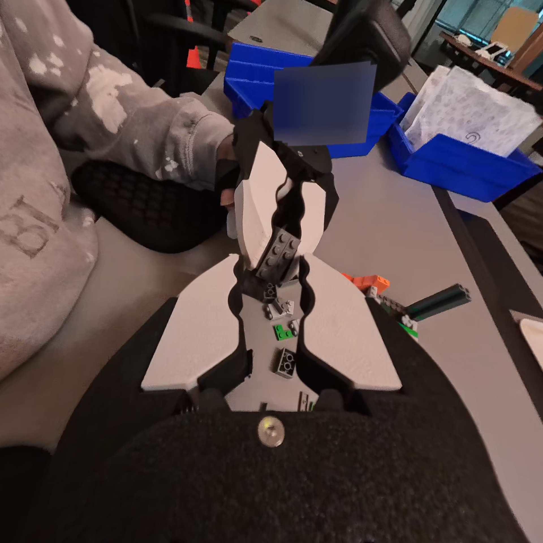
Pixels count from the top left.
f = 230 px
Could you estimate how far the surface at x=527, y=81 is from the camera in millimeters? Answer: I'd estimate 2100 mm.
what is distance of the surface at x=27, y=260 to the camera
Use millimeters. Answer: Somewhere near 164 mm.
Which of the surface at x=247, y=264 and the surface at x=121, y=109 is the camera farther from? Answer: The surface at x=121, y=109 lies farther out.
